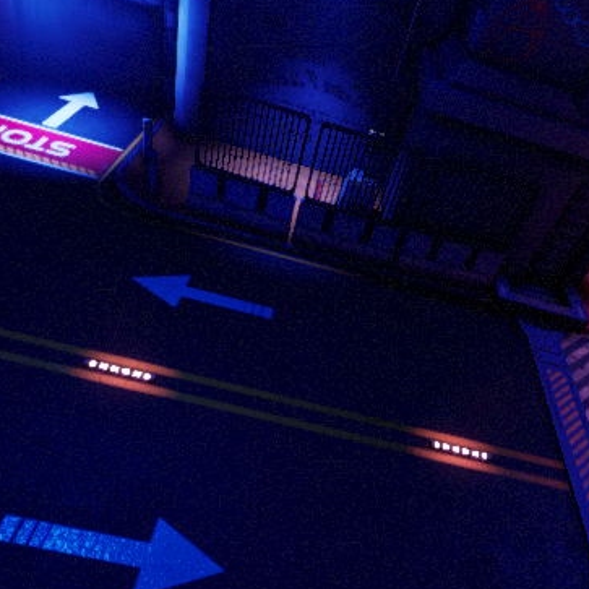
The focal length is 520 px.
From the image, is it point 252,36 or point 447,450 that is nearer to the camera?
point 447,450

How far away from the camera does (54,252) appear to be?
36.5ft

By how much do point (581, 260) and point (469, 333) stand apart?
4099 mm

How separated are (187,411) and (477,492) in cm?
518

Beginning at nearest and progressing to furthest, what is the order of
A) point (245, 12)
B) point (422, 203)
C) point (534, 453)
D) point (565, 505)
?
point (565, 505) → point (534, 453) → point (422, 203) → point (245, 12)

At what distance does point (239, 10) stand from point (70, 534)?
1306cm

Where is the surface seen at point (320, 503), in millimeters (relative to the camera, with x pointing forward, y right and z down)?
(7653, 409, 3279)

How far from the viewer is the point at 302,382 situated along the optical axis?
9.67 metres

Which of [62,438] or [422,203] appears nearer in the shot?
[62,438]

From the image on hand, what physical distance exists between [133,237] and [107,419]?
514cm

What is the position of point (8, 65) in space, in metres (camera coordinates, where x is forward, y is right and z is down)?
(17.79, -8.69, -6.77)

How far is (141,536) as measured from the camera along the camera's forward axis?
22.1 feet

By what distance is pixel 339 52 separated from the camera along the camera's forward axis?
48.5 ft

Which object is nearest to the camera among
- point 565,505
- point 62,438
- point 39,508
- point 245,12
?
point 39,508

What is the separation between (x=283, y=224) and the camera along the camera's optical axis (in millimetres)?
13002

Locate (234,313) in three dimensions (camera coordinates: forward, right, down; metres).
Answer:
(10.81, -1.21, 0.48)

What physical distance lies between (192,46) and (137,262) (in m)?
6.68

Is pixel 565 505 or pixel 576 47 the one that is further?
pixel 576 47

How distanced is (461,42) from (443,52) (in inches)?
17.5

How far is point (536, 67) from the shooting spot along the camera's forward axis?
11.6 meters

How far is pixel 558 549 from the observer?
7.82 m

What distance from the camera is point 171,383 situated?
8984mm

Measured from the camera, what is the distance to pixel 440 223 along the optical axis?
13326mm
